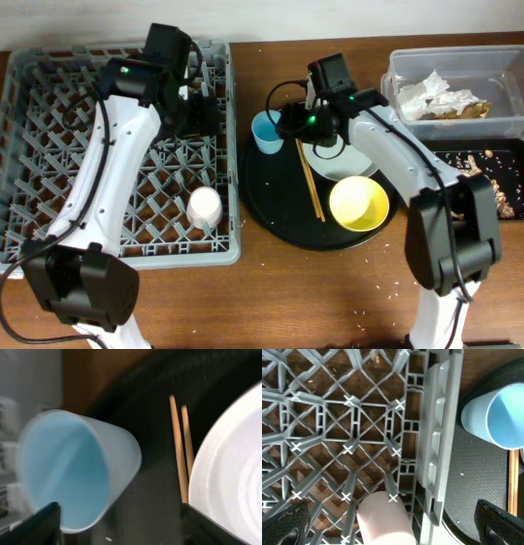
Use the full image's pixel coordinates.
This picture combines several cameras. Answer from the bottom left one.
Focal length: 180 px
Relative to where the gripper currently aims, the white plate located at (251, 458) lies 4 inches right and 0 inches up.
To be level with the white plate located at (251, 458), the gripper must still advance 2 inches.
